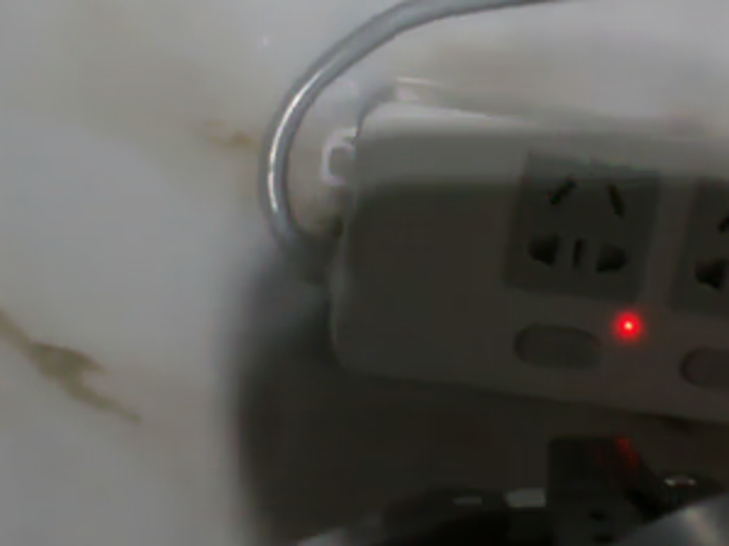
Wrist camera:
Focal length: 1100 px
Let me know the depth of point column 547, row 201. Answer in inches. about 10.4 inches
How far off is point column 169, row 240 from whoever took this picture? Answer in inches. about 11.9 inches
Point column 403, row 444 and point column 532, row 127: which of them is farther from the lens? point column 403, row 444
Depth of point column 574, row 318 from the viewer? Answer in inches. about 10.8 inches
